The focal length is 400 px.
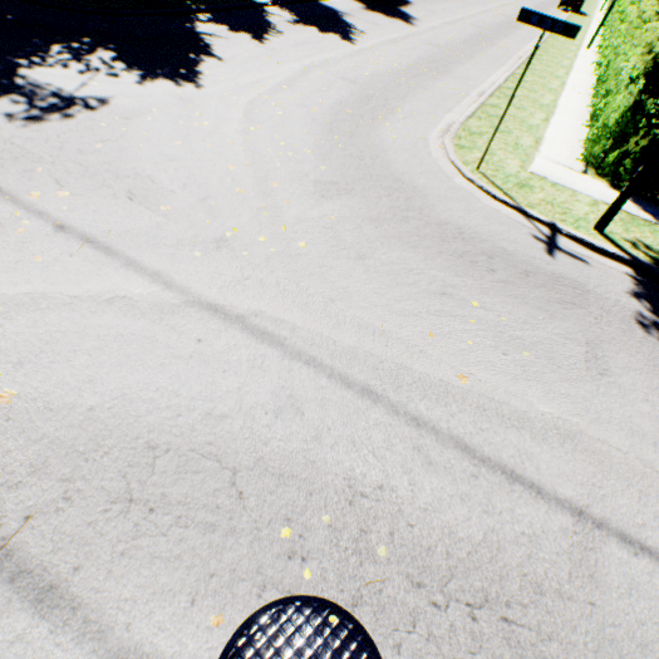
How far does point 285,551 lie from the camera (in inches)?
114

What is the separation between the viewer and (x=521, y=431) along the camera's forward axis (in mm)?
4143

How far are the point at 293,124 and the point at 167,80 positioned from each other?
9.31 ft

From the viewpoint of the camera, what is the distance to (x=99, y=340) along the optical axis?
3836 mm

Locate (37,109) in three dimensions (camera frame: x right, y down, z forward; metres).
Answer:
(-4.78, -3.56, 6.70)

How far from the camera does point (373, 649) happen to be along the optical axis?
259 cm

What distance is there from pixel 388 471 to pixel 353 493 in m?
0.41

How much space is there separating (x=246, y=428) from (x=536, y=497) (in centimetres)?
273

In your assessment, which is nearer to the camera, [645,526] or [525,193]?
[645,526]

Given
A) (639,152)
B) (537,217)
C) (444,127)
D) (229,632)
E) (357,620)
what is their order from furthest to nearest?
(444,127), (639,152), (537,217), (357,620), (229,632)

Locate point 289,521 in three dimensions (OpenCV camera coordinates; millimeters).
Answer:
(-314, 1503, 3038)

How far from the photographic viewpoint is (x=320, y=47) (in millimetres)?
13045

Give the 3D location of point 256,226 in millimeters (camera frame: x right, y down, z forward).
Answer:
(-1020, -1415, 5681)

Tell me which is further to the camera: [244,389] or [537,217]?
[537,217]

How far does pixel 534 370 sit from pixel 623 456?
1.22 meters

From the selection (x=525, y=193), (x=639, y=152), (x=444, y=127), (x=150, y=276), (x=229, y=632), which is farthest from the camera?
(x=444, y=127)

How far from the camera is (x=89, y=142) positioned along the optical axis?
634 cm

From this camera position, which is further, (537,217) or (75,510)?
(537,217)

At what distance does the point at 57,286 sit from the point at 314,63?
10.5m

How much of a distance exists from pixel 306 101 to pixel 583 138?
787cm

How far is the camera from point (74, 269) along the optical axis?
442 centimetres

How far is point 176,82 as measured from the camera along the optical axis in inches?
342

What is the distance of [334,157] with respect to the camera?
7727 millimetres
